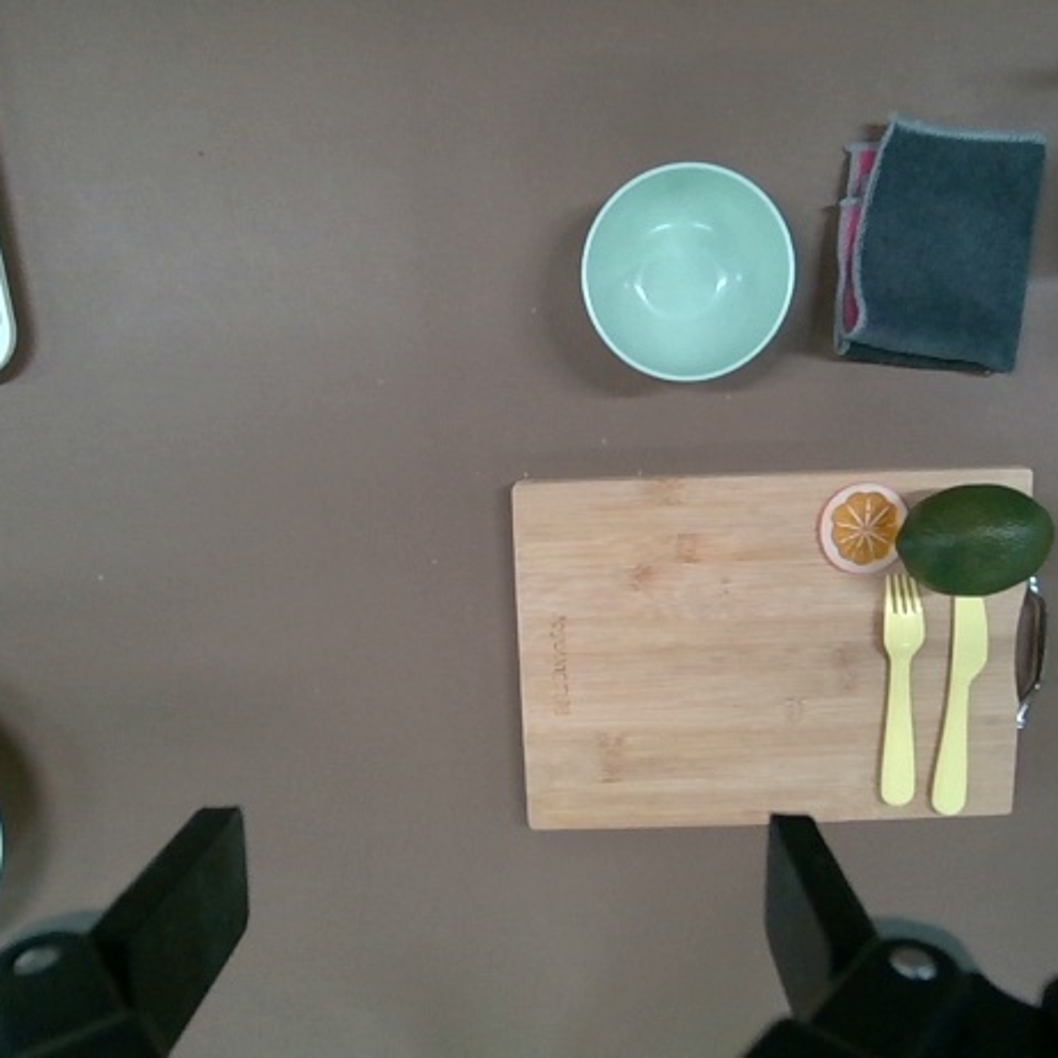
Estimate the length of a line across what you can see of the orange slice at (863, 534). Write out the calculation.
Physical size ≈ 5.5 cm
Edge pixels: (863, 484), (863, 571)
Apparent size = 571 - 484 = 87 px
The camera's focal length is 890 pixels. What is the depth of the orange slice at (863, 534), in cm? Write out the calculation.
Depth = focal length × physical size / apparent size = 890 × 5.5 / 87 = 56.3 cm
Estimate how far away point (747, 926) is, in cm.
62.6
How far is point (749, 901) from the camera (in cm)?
62.3
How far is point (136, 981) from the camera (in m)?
0.11
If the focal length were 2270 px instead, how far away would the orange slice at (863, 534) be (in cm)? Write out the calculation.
Depth = focal length × physical size / apparent size = 2270 × 5.5 / 87 = 143.5 cm
